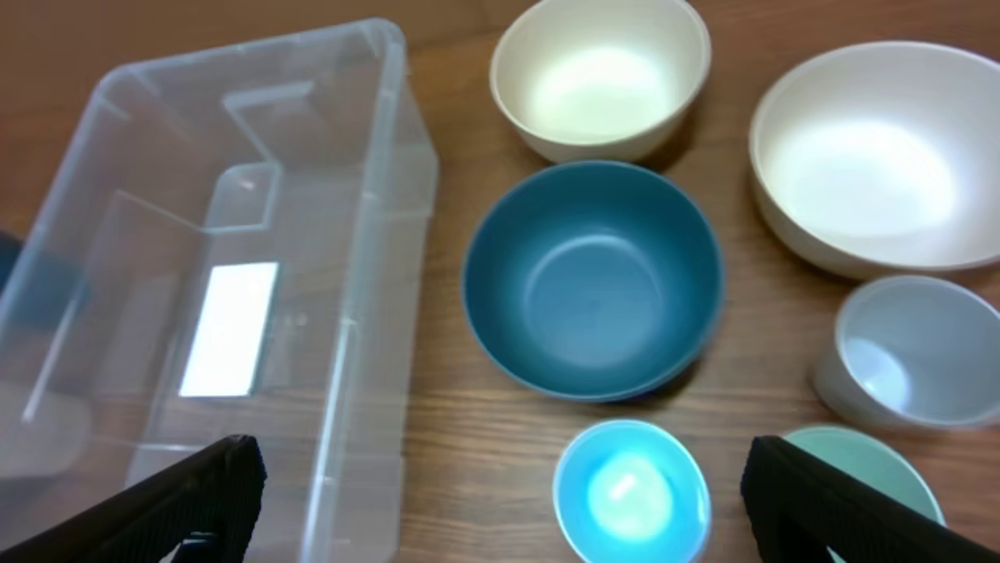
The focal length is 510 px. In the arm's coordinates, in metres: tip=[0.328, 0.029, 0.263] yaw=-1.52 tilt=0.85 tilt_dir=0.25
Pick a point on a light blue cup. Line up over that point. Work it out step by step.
Light blue cup: at (628, 488)
Where the gripper would land: (583, 487)
Offset right in the picture ≈ 0.028 m
Offset up in the picture ≈ 0.000 m
Picture right, in the arm's axes = (cos(yaw), sin(yaw)) = (cos(-1.52), sin(-1.52)) = (0.051, -0.999)
Picture up, in the arm's axes = (-sin(yaw), cos(yaw)) = (0.999, 0.051)
Move = offset right * picture right + offset up * picture up = 0.028 * (0.051, -0.999) + 0.000 * (0.999, 0.051) = (0.001, -0.028) m
Target = tip + move = (0.328, 0.029) + (0.001, -0.028) = (0.329, 0.001) m
Distance to move = sqrt(0.001^2 + (-0.028)^2) = 0.028 m
Lined up before the move (within 0.02 m)? 0.028 >= 0.02, so no
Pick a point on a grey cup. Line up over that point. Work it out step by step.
Grey cup: at (916, 352)
Where the gripper would land: (583, 487)
Offset right in the picture ≈ 0.203 m
Offset up in the picture ≈ 0.075 m
Picture right, in the arm's axes = (cos(yaw), sin(yaw)) = (cos(-1.52), sin(-1.52)) = (0.051, -0.999)
Picture up, in the arm's axes = (-sin(yaw), cos(yaw)) = (0.999, 0.051)
Move = offset right * picture right + offset up * picture up = 0.203 * (0.051, -0.999) + 0.075 * (0.999, 0.051) = (0.085, -0.199) m
Target = tip + move = (0.328, 0.029) + (0.085, -0.199) = (0.413, -0.170) m
Distance to move = sqrt(0.085^2 + (-0.199)^2) = 0.216 m
Lined up before the move (within 0.02 m)? 0.216 >= 0.02, so no
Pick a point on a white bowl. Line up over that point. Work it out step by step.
White bowl: at (883, 149)
Where the gripper would land: (583, 487)
Offset right in the picture ≈ 0.235 m
Offset up in the picture ≈ 0.234 m
Picture right, in the arm's axes = (cos(yaw), sin(yaw)) = (cos(-1.52), sin(-1.52)) = (0.051, -0.999)
Picture up, in the arm's axes = (-sin(yaw), cos(yaw)) = (0.999, 0.051)
Move = offset right * picture right + offset up * picture up = 0.235 * (0.051, -0.999) + 0.234 * (0.999, 0.051) = (0.246, -0.223) m
Target = tip + move = (0.328, 0.029) + (0.246, -0.223) = (0.574, -0.194) m
Distance to move = sqrt(0.246^2 + (-0.223)^2) = 0.332 m
Lined up before the move (within 0.02 m)? 0.332 >= 0.02, so no
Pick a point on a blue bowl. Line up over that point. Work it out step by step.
Blue bowl: at (594, 282)
Where the gripper would land: (583, 487)
Offset right in the picture ≈ 0.016 m
Offset up in the picture ≈ 0.147 m
Picture right, in the arm's axes = (cos(yaw), sin(yaw)) = (cos(-1.52), sin(-1.52)) = (0.051, -0.999)
Picture up, in the arm's axes = (-sin(yaw), cos(yaw)) = (0.999, 0.051)
Move = offset right * picture right + offset up * picture up = 0.016 * (0.051, -0.999) + 0.147 * (0.999, 0.051) = (0.148, -0.008) m
Target = tip + move = (0.328, 0.029) + (0.148, -0.008) = (0.476, 0.021) m
Distance to move = sqrt(0.148^2 + (-0.008)^2) = 0.148 m
Lined up before the move (within 0.02 m)? 0.148 >= 0.02, so no
